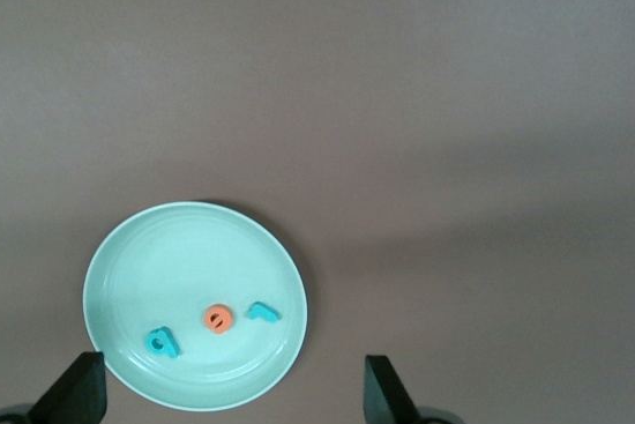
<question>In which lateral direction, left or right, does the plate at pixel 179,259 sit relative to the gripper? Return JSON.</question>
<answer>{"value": "left"}</answer>
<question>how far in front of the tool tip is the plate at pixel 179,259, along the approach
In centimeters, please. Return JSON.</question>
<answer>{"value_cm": 23.8}</answer>
